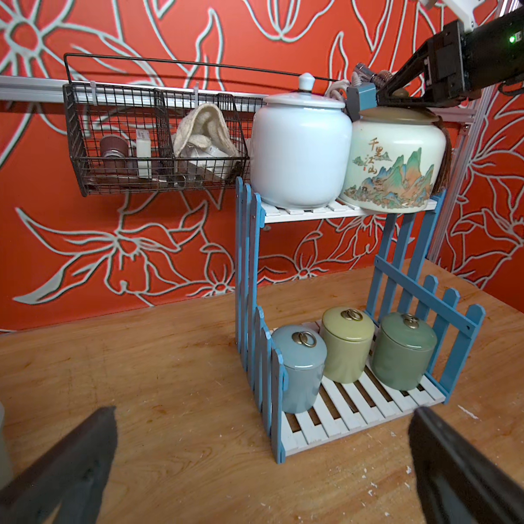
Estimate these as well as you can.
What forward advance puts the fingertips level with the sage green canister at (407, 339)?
approx. 26.9 centimetres
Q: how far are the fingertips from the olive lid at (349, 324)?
approx. 37.6 centimetres
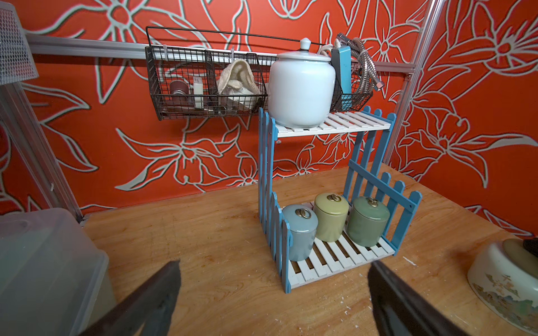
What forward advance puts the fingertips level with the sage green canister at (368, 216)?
approx. 26.4 centimetres
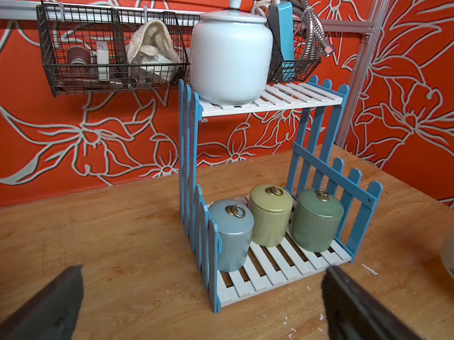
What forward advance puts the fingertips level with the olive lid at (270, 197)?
approx. 29.2 centimetres
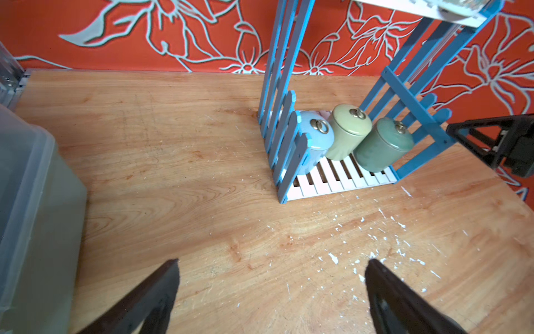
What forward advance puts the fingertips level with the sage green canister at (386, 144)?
approx. 27.1 centimetres
